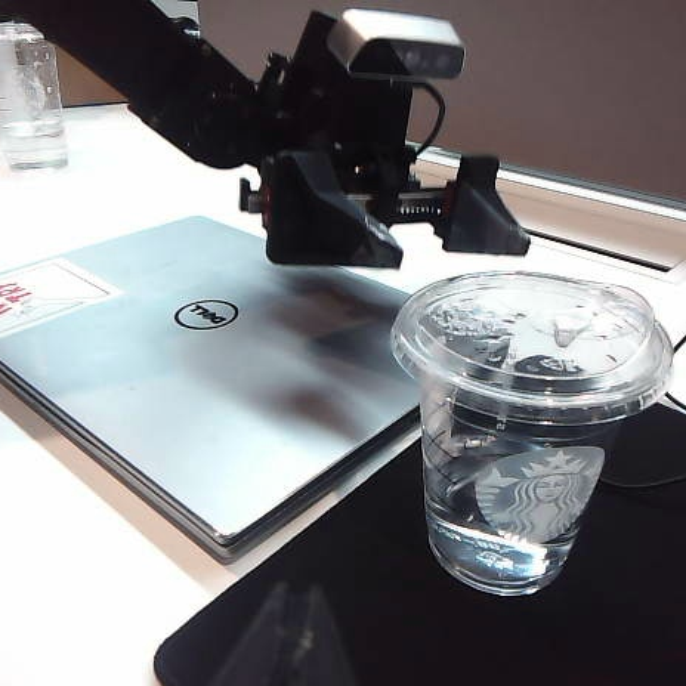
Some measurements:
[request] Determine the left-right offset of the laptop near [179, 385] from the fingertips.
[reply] About 9.6 cm to the left, I think.
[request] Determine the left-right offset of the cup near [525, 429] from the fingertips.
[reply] About 5.9 cm to the right, I think.
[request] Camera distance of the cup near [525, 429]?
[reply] It's roughly 21.6 cm from the lens.
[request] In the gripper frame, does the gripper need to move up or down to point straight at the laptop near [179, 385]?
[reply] You'd move down.
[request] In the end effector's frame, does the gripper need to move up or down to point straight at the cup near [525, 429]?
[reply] The gripper should go down.
